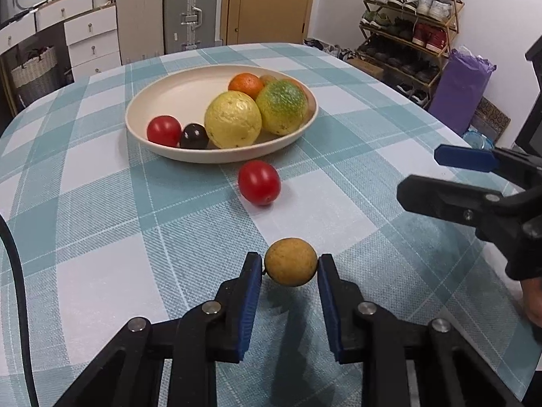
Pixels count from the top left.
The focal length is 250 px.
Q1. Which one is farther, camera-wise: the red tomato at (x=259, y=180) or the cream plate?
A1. The cream plate.

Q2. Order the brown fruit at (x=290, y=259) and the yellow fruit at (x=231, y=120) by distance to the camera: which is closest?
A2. The brown fruit.

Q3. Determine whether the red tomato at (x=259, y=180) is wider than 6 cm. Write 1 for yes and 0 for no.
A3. 0

